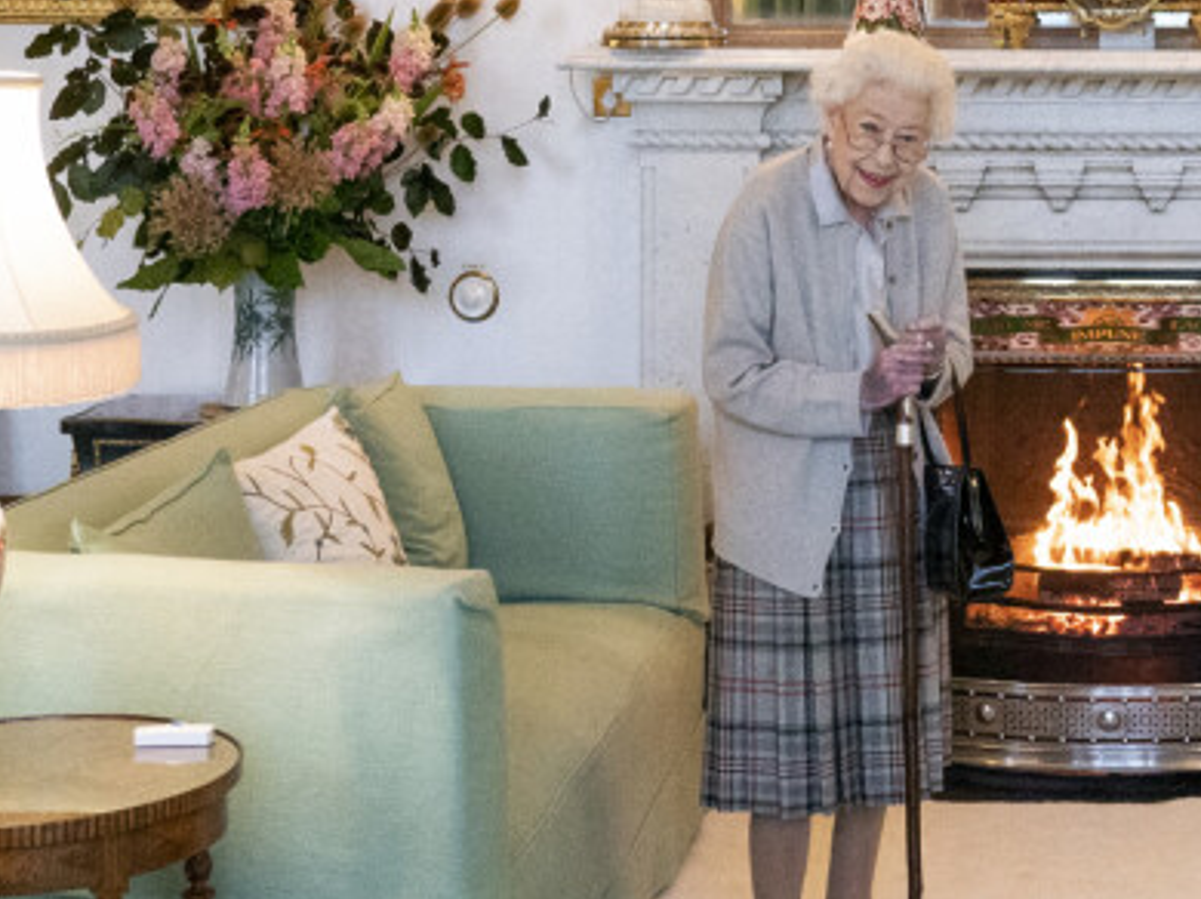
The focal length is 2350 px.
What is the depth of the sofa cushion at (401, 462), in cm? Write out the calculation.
Edge pixels: (373, 385), (454, 569)
Real size ≈ 32.4 cm
Apparent size = √((454 - 373)² + (569 - 385)²) = 201 px
Depth = focal length · real size / apparent size = 2350 · 32.4 / 201 = 378.8 cm
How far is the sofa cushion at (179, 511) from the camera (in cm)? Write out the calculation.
Edge pixels: (74, 550), (243, 492)
Real size ≈ 22.9 cm
Apparent size = √((243 - 74)² + (550 - 492)²) = 179 px
Depth = focal length · real size / apparent size = 2350 · 22.9 / 179 = 300.6 cm
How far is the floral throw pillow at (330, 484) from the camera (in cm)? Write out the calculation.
Edge pixels: (331, 406), (393, 564)
Real size ≈ 24.8 cm
Apparent size = √((393 - 331)² + (564 - 406)²) = 170 px
Depth = focal length · real size / apparent size = 2350 · 24.8 / 170 = 342.8 cm
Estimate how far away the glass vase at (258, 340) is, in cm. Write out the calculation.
Edge pixels: (254, 274), (243, 407)
Real size ≈ 25.9 cm
Apparent size = √((254 - 243)² + (407 - 274)²) = 133 px
Depth = focal length · real size / apparent size = 2350 · 25.9 / 133 = 457.6 cm
